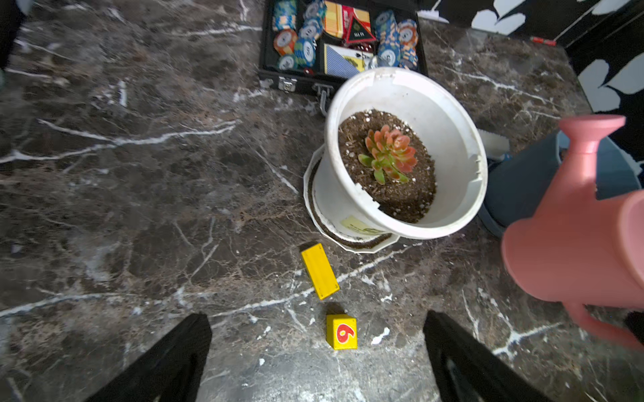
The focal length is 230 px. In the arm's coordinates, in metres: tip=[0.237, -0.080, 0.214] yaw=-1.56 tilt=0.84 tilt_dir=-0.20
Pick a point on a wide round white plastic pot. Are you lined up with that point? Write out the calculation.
Wide round white plastic pot: at (464, 139)
Spot straight below the gripper: (279, 296)
Gap right in the image ≈ 0.176 m
Gap up in the image ≈ 0.149 m
Image right, in the arm's axes = (cos(yaw), sin(yaw)) = (cos(-1.56), sin(-1.56)) = (0.011, -1.000)
Image up, in the arm's axes = (-sin(yaw), cos(yaw)) = (1.000, 0.011)
Move = gap right × image right + gap up × image up = 0.176 × (0.011, -1.000) + 0.149 × (1.000, 0.011) = (0.151, -0.174) m
New position = tip + move = (0.237, -0.080) + (0.151, -0.174) = (0.388, -0.254) m
Length of the move = √(0.151² + (-0.174)²) = 0.230 m
Lined up (within 0.02 m)? 0.230 ≥ 0.02, so no
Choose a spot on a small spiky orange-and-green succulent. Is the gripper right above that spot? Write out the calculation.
Small spiky orange-and-green succulent: at (389, 153)
Spot straight below the gripper: (279, 296)
Gap right in the image ≈ 0.098 m
Gap up in the image ≈ 0.136 m
Image right, in the arm's axes = (cos(yaw), sin(yaw)) = (cos(-1.56), sin(-1.56)) = (0.011, -1.000)
Image up, in the arm's axes = (-sin(yaw), cos(yaw)) = (1.000, 0.011)
Move = gap right × image right + gap up × image up = 0.098 × (0.011, -1.000) + 0.136 × (1.000, 0.011) = (0.137, -0.097) m
New position = tip + move = (0.237, -0.080) + (0.137, -0.097) = (0.374, -0.177) m
Length of the move = √(0.137² + (-0.097)²) = 0.168 m
Lined up (within 0.02 m)? 0.168 ≥ 0.02, so no
